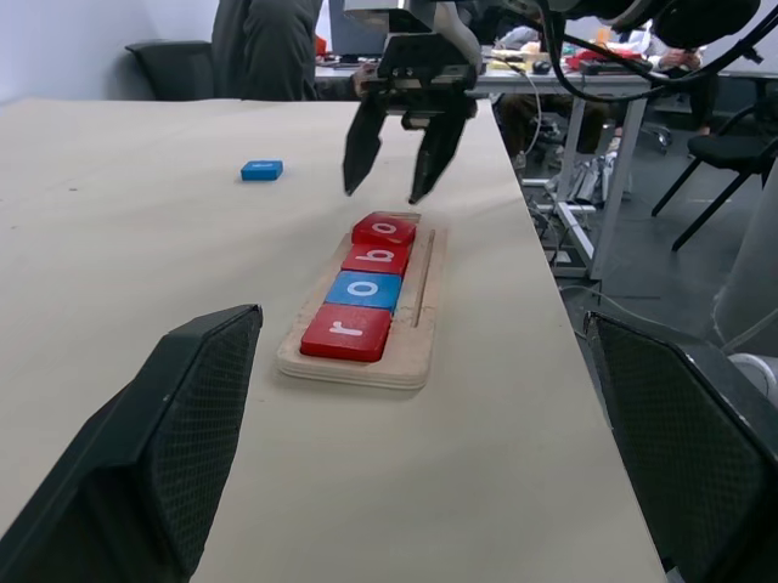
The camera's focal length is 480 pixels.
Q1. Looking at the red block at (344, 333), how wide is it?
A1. Approx. 3.2 centimetres.

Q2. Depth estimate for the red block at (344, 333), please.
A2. Approx. 18.6 centimetres.

